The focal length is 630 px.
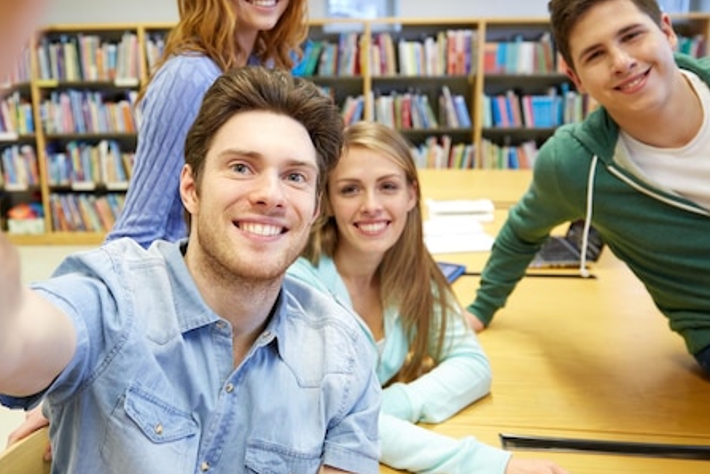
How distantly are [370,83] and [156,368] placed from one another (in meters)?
4.05

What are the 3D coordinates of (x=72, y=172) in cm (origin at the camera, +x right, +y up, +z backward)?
(-215, 49, -464)

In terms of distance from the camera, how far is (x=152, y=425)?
0.80 m

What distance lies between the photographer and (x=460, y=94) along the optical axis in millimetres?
4825

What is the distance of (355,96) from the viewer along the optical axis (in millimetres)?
4780

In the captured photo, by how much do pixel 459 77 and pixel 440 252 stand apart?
9.45 ft

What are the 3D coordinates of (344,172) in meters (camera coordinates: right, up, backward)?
(-0.02, 0.15, -1.43)

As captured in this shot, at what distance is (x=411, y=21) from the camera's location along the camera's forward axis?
172 inches

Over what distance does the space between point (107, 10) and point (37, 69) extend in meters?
0.73

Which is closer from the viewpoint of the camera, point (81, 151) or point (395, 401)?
point (395, 401)

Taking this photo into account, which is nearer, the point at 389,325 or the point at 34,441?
the point at 34,441

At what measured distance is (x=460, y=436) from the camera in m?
1.16

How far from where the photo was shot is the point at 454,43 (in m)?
4.51

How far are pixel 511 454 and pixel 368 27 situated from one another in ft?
12.6

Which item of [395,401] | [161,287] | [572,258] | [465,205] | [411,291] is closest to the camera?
[161,287]

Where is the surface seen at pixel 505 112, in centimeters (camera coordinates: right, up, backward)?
(109, 92, -467)

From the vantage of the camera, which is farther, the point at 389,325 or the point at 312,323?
the point at 389,325

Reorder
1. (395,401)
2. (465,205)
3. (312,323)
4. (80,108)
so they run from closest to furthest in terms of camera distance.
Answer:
(312,323)
(395,401)
(465,205)
(80,108)

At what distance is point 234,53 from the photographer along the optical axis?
1292 millimetres

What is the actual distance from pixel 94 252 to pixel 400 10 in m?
4.31

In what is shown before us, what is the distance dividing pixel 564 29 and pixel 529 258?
1.87 feet

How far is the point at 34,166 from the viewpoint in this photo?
459 centimetres

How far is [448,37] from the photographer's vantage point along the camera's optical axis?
450 cm
